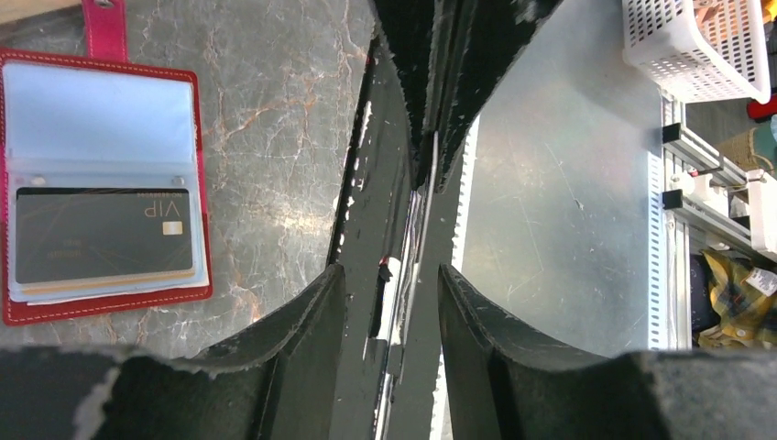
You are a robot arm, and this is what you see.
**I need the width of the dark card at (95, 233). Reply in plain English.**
5.2 centimetres

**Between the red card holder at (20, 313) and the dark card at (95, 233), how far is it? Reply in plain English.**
I get 5.4 centimetres.

